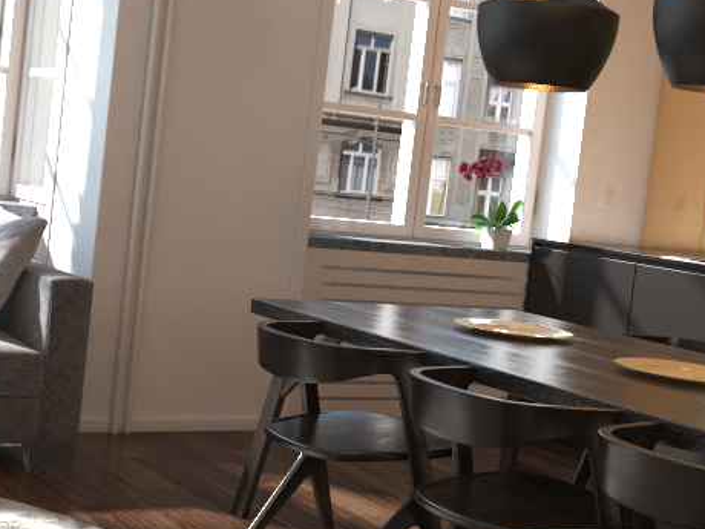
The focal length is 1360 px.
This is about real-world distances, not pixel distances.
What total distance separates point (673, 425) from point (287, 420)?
1.30 metres

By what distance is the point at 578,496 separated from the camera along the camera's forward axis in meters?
3.24

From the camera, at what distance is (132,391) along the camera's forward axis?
5.19 metres

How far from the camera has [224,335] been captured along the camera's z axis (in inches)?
214

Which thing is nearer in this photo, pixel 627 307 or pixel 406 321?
pixel 406 321

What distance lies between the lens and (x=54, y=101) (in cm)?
546

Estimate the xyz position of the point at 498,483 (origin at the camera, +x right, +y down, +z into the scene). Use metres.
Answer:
(0.35, 0.53, 3.30)

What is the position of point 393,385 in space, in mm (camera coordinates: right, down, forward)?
(174, 526, 5923)

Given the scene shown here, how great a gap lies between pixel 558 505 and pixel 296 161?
8.70ft

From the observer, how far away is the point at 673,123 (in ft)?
21.4

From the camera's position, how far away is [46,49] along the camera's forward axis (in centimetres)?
2913

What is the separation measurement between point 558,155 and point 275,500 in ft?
10.2

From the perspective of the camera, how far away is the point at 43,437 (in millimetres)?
4433

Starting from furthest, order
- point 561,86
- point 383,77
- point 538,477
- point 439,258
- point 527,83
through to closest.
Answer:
point 383,77, point 439,258, point 527,83, point 561,86, point 538,477

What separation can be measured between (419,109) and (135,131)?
1.52m

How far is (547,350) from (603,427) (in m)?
0.86

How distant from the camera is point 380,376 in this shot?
5.88 metres

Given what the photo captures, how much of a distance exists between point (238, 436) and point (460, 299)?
4.16 feet

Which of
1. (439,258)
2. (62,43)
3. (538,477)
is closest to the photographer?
(538,477)

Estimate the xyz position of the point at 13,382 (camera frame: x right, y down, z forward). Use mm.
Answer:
(-1101, 383, 4334)

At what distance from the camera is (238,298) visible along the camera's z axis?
544 cm

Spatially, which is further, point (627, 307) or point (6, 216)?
point (627, 307)
